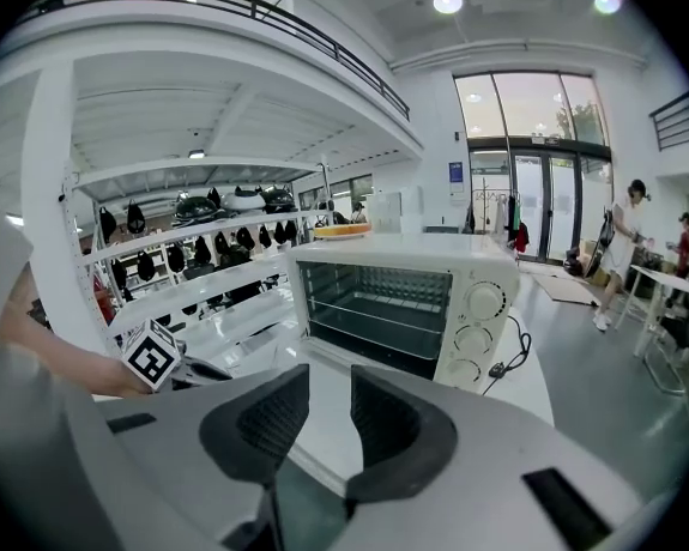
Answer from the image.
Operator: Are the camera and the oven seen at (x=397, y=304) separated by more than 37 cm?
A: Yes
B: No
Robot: A
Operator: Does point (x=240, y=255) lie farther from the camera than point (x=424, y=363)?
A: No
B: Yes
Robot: B
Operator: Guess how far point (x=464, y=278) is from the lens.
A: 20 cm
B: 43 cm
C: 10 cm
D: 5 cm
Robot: A
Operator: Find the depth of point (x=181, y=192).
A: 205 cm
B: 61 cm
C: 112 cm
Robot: C
